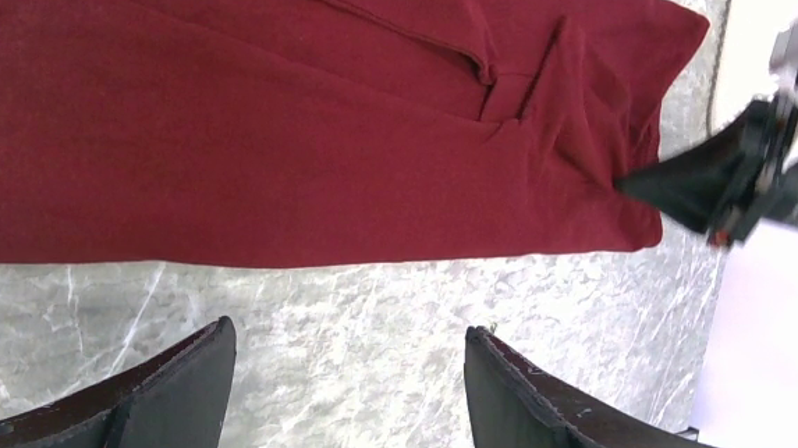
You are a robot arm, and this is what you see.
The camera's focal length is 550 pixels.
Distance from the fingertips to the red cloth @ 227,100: 17.2 cm.
